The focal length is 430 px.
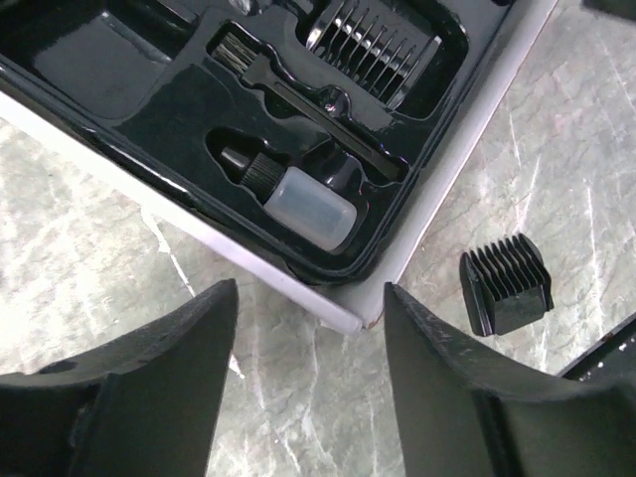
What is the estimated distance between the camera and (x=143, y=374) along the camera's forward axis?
0.246ft

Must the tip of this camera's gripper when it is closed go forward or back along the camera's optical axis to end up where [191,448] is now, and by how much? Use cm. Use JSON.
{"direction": "back", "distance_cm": 4.9}

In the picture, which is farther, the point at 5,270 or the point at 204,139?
the point at 5,270

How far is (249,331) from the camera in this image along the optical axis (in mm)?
203

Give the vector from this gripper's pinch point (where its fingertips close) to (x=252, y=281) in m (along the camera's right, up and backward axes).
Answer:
(-0.028, -0.002, -0.055)

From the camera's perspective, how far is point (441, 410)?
2.90 inches

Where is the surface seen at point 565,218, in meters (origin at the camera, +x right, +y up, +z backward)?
(0.148, 0.012, -0.251)

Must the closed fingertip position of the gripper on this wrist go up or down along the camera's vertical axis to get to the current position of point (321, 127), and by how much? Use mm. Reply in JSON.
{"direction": "up", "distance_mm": 59}

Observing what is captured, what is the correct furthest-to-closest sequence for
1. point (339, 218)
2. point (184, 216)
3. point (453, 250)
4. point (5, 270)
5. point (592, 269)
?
point (592, 269)
point (453, 250)
point (5, 270)
point (339, 218)
point (184, 216)

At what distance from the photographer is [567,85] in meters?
0.253

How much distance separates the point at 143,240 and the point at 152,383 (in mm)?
125

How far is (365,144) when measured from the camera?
0.525 ft

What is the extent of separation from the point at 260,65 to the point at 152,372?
0.371 ft

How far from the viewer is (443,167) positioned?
16.4 cm

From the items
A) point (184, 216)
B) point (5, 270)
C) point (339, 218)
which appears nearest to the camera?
point (184, 216)

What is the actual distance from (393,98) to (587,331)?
196 millimetres

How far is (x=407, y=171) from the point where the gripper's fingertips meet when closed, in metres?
0.059

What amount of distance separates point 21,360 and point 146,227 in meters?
0.074

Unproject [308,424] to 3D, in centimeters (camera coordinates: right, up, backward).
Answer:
(-0.5, -9.1, -20.9)

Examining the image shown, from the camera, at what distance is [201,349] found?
0.107 meters

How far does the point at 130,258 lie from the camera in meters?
0.190

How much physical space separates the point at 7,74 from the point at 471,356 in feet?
0.481

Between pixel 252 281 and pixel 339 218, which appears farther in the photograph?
pixel 252 281

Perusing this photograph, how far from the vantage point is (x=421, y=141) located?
16.5 cm

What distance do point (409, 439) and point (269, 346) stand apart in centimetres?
11.2

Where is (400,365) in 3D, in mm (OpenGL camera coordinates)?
(22, -33, -113)

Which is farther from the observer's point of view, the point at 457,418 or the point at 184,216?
the point at 184,216
